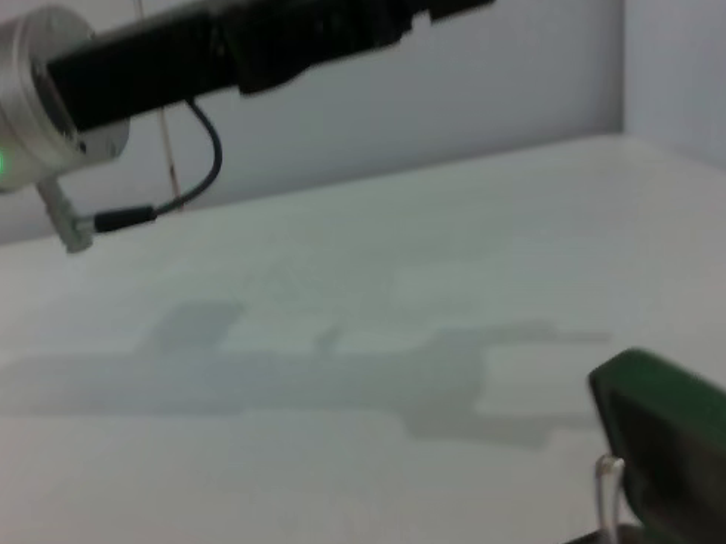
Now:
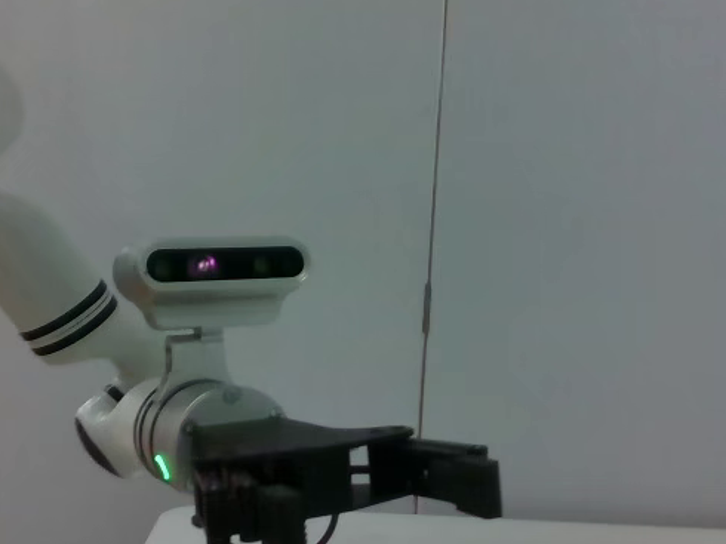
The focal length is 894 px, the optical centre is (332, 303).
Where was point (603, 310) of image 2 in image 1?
out of view
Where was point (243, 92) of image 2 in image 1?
out of view
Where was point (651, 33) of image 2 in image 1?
out of view
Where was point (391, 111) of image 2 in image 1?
out of view
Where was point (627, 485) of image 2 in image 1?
[402, 133]
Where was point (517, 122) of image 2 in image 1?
out of view
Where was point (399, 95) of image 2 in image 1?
out of view
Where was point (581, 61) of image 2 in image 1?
out of view
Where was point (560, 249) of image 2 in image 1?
out of view
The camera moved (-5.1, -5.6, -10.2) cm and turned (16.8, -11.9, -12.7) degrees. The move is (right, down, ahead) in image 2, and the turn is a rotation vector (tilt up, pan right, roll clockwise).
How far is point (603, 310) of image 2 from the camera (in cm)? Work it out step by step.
In image 1: out of view, so can't triangulate
Depth ≈ 77.2 cm
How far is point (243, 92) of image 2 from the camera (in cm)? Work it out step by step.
In image 1: out of view, so can't triangulate
Depth ≈ 75.1 cm
